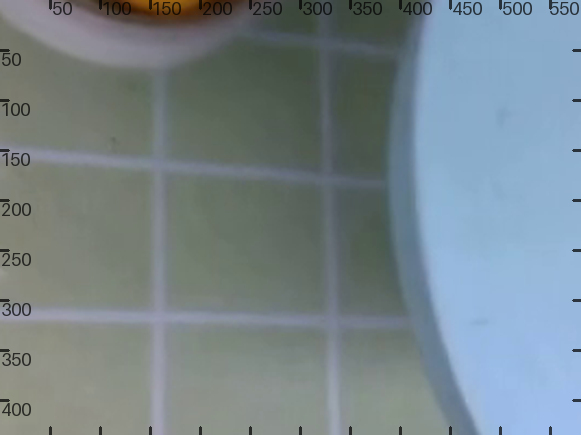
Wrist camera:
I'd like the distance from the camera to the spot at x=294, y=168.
I'd estimate 37.0 cm.
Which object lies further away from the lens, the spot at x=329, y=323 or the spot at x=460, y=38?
It would be the spot at x=329, y=323.
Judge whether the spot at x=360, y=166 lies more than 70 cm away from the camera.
Nope
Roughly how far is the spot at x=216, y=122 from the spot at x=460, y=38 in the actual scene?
I'd say 10.4 cm.
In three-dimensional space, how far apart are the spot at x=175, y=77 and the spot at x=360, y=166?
Around 6.0 cm.
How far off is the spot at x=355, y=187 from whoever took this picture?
I'd estimate 37.8 cm.
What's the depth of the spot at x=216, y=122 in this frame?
Roughly 36.3 cm from the viewpoint.
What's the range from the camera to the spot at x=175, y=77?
About 36.0 cm from the camera.
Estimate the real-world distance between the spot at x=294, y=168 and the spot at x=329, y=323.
Straight line: 4.5 cm.
